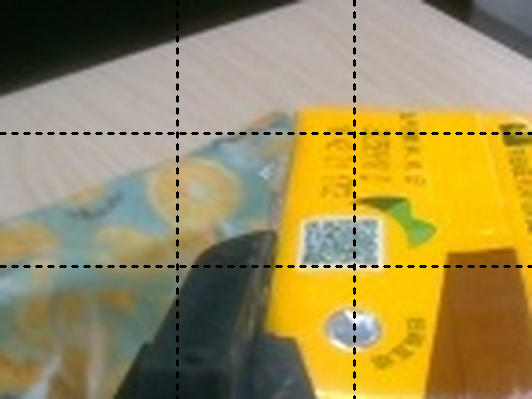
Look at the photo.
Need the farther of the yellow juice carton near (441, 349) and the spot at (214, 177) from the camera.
the spot at (214, 177)
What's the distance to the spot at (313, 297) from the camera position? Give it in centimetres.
approx. 8.4 cm
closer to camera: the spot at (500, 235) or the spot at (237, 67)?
the spot at (500, 235)
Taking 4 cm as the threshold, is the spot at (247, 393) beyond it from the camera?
yes
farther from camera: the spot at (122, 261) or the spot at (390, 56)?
the spot at (390, 56)
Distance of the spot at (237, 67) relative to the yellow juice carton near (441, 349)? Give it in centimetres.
approx. 51.0 cm
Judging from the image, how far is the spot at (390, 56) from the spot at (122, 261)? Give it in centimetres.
approx. 33.6 cm
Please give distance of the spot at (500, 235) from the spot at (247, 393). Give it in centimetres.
approx. 3.6 cm
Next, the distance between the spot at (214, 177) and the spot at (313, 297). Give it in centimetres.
approx. 36.8 cm
